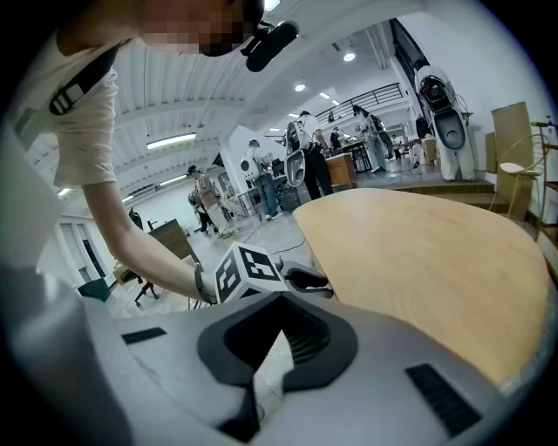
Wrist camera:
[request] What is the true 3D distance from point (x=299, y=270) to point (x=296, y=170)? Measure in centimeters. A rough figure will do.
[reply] 155
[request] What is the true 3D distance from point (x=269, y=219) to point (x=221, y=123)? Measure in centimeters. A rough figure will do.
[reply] 312
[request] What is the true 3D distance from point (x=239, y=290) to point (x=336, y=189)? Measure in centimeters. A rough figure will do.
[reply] 208
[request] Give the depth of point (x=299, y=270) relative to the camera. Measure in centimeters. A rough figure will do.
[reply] 25
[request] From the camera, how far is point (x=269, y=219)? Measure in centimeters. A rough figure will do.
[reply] 279
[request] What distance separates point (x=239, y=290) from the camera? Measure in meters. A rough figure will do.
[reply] 0.12
